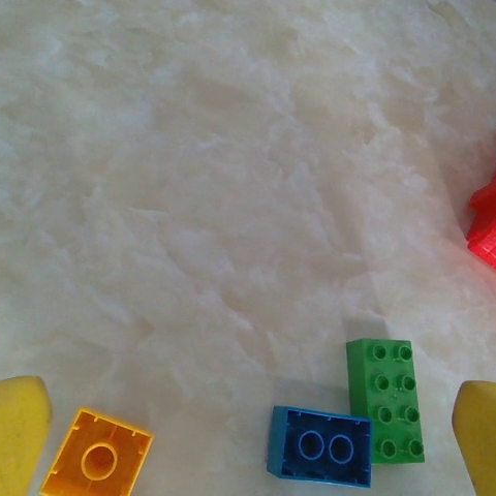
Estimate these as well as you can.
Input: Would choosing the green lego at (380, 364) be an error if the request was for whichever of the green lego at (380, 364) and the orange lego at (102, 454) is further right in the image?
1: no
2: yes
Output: 1
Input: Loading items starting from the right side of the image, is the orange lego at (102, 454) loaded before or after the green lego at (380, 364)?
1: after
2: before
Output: 1
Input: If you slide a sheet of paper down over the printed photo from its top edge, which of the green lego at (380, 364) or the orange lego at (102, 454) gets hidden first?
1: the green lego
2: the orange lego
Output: 1
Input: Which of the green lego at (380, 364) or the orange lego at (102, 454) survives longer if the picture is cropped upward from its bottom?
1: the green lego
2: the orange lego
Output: 1
